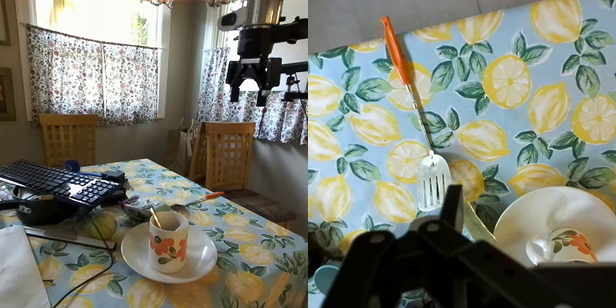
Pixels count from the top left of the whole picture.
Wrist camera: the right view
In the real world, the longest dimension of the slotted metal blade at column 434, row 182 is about 3.6 in.
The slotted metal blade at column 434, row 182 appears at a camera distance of 20.2 in.
